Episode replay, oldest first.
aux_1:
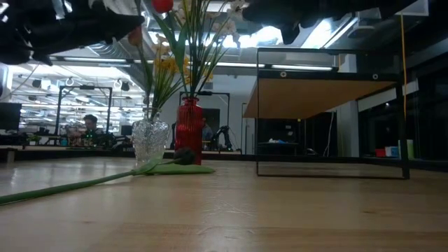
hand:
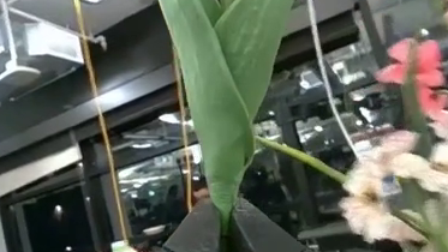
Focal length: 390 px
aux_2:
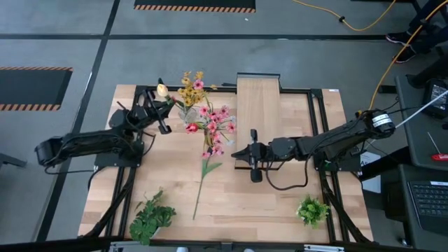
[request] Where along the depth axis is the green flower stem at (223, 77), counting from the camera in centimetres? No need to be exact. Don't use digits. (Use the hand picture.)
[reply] ten centimetres
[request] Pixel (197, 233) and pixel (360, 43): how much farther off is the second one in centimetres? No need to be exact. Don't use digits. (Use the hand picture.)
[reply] three hundred fifteen centimetres
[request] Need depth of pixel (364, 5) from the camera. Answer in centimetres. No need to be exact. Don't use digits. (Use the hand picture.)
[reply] three hundred twenty-three centimetres
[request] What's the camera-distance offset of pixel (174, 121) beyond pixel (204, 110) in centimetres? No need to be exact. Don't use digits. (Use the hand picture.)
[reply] three hundred forty-two centimetres
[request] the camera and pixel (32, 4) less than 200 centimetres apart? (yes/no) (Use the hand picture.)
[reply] no
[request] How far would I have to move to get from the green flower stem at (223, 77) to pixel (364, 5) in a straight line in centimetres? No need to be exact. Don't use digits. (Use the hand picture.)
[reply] three hundred forty-three centimetres
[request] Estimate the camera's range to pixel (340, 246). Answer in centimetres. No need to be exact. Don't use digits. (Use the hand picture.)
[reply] one hundred eight centimetres
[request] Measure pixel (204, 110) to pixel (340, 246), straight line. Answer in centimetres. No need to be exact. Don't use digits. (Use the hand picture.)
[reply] one hundred eight centimetres
